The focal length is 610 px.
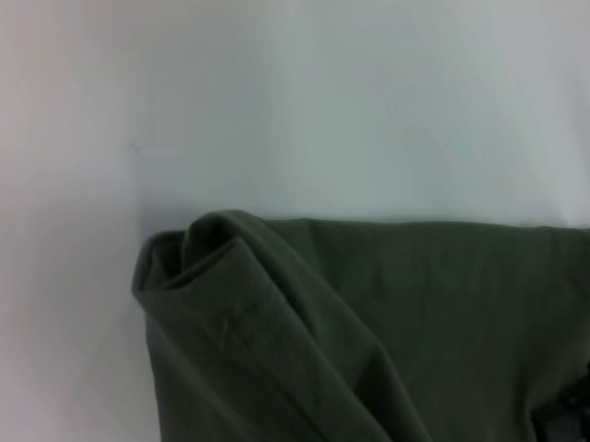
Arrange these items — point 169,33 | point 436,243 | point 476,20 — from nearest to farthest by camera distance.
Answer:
point 169,33 → point 436,243 → point 476,20

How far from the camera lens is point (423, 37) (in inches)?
16.56

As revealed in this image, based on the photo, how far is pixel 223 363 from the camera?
243mm

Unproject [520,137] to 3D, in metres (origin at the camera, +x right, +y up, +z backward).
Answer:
(0.172, 0.064, -0.469)

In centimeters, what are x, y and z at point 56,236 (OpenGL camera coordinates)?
(-9.1, -0.6, -23.5)

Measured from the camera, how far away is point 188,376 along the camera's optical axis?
0.24 m

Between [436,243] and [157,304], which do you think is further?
[436,243]

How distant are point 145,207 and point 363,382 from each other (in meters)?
0.14

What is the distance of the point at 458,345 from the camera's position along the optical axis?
0.35m

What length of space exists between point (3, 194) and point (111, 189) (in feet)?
0.14

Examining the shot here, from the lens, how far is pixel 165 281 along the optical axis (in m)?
0.25

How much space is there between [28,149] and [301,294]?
0.419 feet

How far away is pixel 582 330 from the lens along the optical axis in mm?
410

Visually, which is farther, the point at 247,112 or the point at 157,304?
the point at 247,112

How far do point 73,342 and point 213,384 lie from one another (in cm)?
5.6

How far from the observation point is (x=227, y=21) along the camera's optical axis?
31.4 cm

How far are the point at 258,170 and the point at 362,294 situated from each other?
8.7 centimetres

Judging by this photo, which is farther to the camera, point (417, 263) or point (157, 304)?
point (417, 263)

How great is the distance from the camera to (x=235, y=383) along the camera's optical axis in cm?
24.4

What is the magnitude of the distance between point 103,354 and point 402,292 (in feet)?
0.55

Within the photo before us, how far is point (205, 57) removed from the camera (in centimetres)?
30.0

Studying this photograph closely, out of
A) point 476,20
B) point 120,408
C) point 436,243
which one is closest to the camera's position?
point 120,408

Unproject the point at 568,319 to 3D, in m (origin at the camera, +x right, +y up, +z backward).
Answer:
(0.182, -0.066, -0.412)
